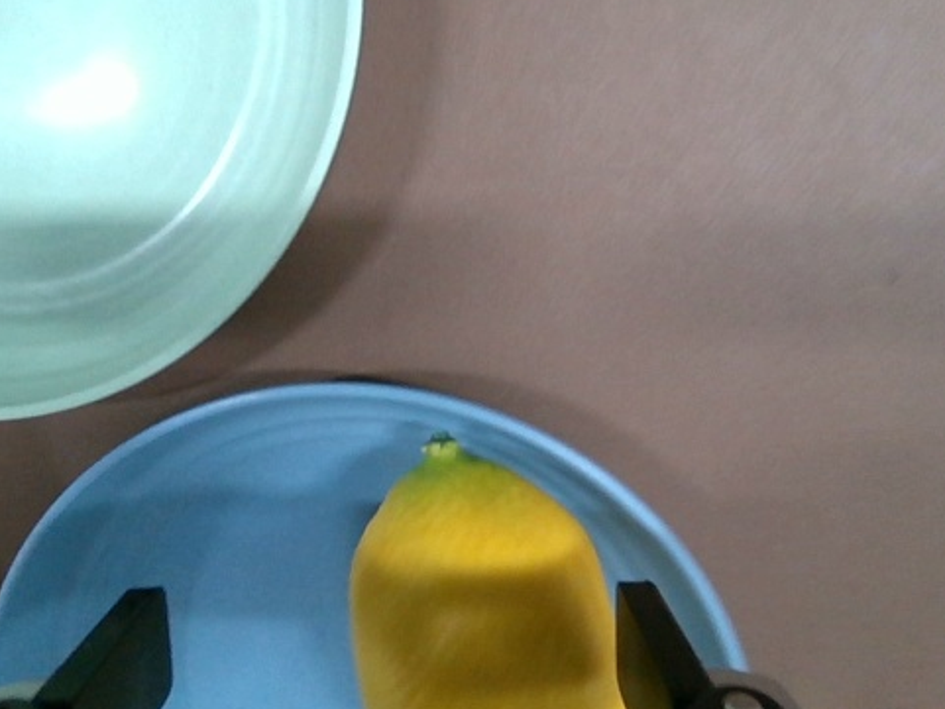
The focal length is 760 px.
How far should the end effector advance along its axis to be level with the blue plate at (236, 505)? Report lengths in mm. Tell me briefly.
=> 35 mm forward.
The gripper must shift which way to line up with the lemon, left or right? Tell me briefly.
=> Going by the photo, right.
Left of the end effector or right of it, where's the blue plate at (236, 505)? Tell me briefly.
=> My answer: left.
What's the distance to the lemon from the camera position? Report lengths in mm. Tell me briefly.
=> 151 mm or so.
